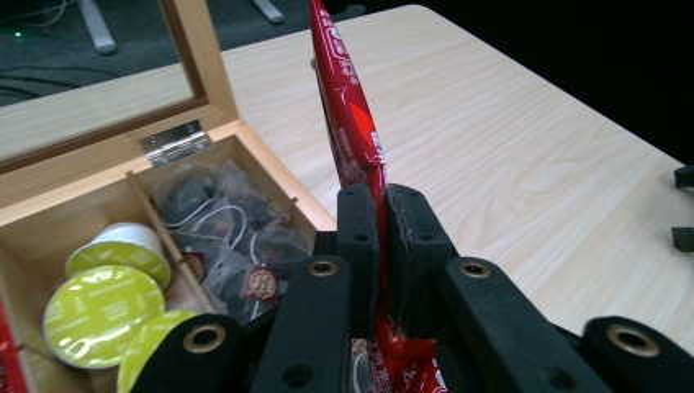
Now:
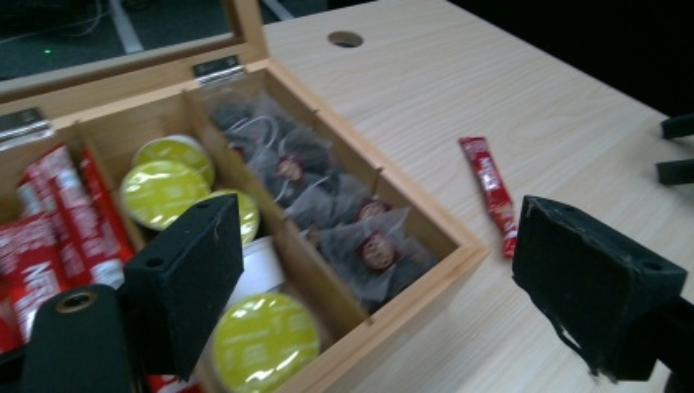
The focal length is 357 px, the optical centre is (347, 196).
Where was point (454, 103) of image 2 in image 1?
[451, 148]
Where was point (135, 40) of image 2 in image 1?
[105, 32]
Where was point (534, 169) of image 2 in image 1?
[541, 233]
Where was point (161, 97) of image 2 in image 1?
[100, 184]
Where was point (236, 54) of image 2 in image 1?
[197, 119]
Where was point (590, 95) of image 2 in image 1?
[596, 134]
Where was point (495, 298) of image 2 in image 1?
out of view
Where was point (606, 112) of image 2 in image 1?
[614, 154]
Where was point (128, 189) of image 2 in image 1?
[52, 318]
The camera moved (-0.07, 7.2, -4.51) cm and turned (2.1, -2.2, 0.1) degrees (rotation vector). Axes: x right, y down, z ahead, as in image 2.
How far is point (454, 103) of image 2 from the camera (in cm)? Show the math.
In image 1: (451, 148)
Lens distortion: small
Corrected for the turn = (451, 148) rotated by (-2.1, 2.2, -0.1) degrees = (465, 161)
Parallax in y = 161 − 103 = 58 px
Pixels from centre = 161 − 196 = -35 px
Depth = (focal length × move down − pixels from centre × move ahead) / parallax = (357 × 7.2 − (-35) × (-4.51)) / 58 = (2570.4 − 157.85) / 58 = 2412.55 / 58 = 41.6 cm
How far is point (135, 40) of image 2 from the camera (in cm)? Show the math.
In image 1: (105, 32)
Lens distortion: small
Corrected for the turn = (105, 32) rotated by (-2.1, 2.2, -0.1) degrees = (128, 52)
Parallax in y = 52 − 40 = 12 px
Pixels from centre = 52 − 196 = -144 px
Depth = (focal length × move down − pixels from centre × move ahead) / parallax = (357 × 7.2 − (-144) × (-4.51)) / 12 = (2570.4 − 649.44) / 12 = 1920.96 / 12 = 160.1 cm
